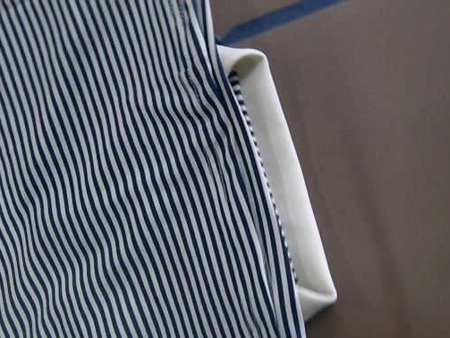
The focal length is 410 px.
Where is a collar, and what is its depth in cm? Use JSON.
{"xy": [281, 179], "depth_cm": 24.6}
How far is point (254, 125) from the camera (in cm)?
24.7
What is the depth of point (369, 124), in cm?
24.5
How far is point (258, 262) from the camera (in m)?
0.247
